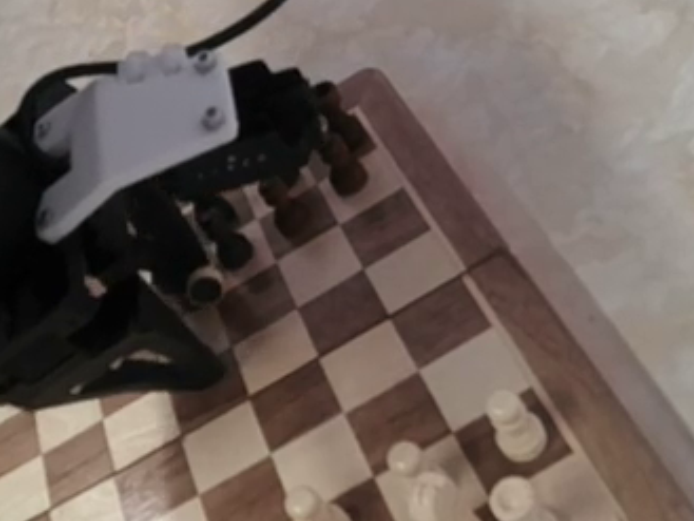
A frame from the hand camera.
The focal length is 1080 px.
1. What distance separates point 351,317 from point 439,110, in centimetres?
Around 13.6 cm.
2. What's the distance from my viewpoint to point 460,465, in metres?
0.355 m from the camera.
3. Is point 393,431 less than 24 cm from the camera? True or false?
false
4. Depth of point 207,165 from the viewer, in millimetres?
Roughly 334 mm.
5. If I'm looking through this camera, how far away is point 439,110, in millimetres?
Somewhere near 502 mm.
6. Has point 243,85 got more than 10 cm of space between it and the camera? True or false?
true
